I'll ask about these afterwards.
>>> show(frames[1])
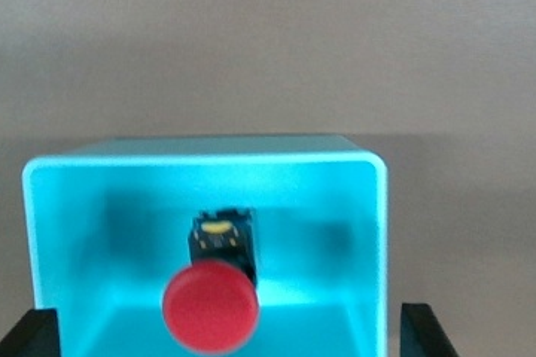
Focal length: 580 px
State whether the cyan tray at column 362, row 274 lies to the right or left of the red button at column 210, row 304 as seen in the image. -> right
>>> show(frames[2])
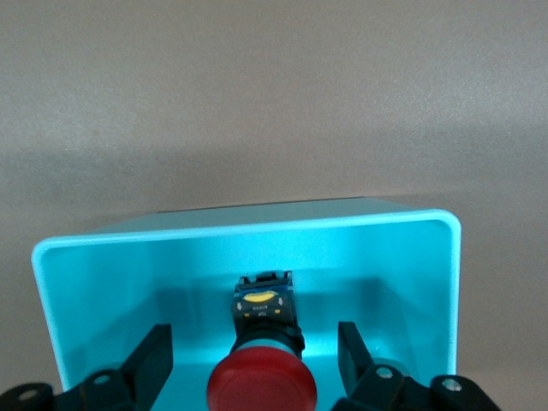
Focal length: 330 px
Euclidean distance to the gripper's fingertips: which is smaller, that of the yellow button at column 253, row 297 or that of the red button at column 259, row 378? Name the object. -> the yellow button
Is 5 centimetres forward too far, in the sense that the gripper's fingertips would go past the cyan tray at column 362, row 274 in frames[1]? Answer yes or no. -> no
